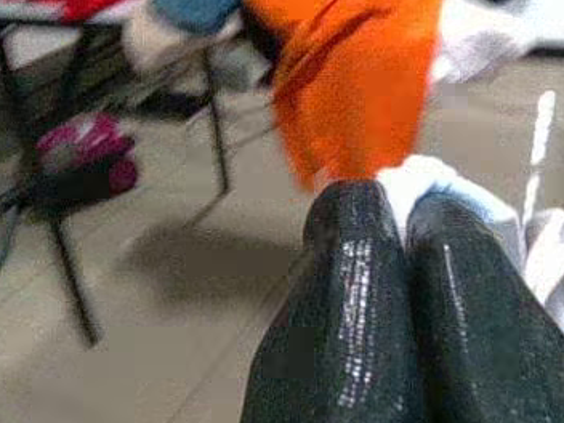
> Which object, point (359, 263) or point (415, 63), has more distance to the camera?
point (415, 63)
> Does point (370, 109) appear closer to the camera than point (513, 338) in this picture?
no
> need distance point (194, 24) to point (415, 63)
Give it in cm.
26.1 centimeters
